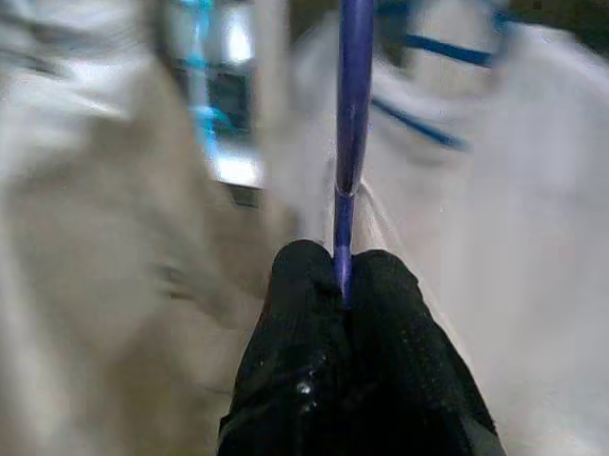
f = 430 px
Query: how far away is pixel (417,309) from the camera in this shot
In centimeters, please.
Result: 7 cm
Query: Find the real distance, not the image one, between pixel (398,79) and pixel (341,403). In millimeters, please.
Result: 213 mm
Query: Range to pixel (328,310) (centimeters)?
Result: 7 cm
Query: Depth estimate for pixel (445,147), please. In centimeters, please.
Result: 23 cm
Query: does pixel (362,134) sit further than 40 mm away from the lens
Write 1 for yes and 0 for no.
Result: 1
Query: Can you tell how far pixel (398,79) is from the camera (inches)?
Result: 9 in
